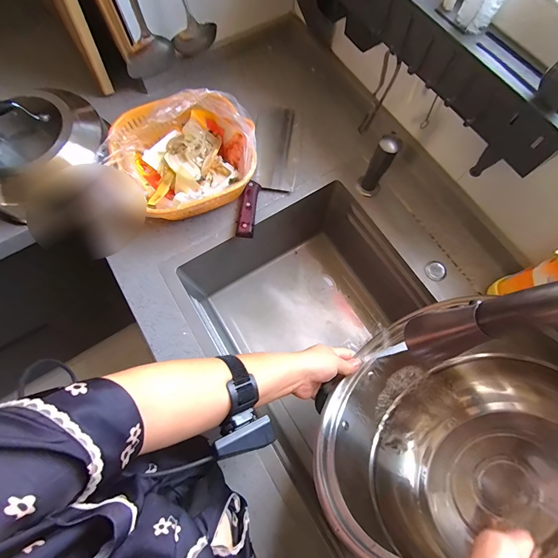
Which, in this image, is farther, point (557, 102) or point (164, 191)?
point (164, 191)

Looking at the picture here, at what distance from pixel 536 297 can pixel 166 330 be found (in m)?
0.469

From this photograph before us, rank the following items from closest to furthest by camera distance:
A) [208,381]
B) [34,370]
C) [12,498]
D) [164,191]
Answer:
[12,498], [208,381], [34,370], [164,191]

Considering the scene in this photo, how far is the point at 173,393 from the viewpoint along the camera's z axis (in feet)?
0.973

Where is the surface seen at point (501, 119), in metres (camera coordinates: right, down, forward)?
(0.281, -0.200, 0.379)

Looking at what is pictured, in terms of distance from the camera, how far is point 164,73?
645 millimetres

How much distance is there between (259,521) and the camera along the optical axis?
415 millimetres

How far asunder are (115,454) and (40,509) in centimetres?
5.7

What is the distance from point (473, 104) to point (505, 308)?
33.1cm

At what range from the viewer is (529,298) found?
0.188m

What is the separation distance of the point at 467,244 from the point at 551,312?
41.7 cm

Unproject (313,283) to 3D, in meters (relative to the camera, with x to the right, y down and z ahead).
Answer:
(0.083, 0.010, 0.733)

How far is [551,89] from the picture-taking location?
322 millimetres

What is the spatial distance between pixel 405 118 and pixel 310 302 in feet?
1.403

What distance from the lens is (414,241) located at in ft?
1.848

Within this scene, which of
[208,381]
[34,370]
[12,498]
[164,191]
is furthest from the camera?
[164,191]

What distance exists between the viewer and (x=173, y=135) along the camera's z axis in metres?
0.563

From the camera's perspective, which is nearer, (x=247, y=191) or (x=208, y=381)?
(x=208, y=381)

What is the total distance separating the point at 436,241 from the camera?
1.835 ft

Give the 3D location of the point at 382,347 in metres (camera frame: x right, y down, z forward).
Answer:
(0.157, 0.104, 0.456)

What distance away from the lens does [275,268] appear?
2.431ft

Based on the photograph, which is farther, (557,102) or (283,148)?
(283,148)

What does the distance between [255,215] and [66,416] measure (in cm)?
41.9
